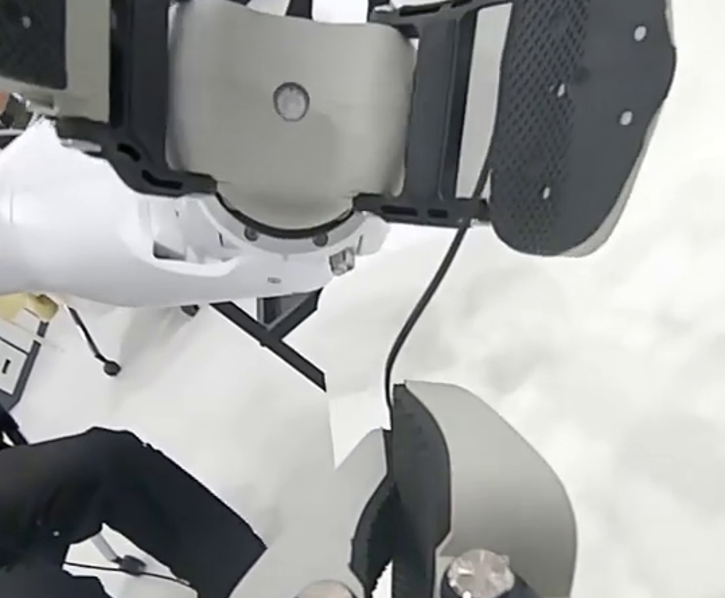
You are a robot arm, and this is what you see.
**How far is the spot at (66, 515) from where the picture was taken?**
91.0 cm

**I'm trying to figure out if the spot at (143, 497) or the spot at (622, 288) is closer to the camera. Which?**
the spot at (622, 288)

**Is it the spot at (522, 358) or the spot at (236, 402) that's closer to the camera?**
the spot at (522, 358)

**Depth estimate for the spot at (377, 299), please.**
45.0 cm

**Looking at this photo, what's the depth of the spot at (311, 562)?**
9.2 cm

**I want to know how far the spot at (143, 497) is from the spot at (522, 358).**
77.5 cm

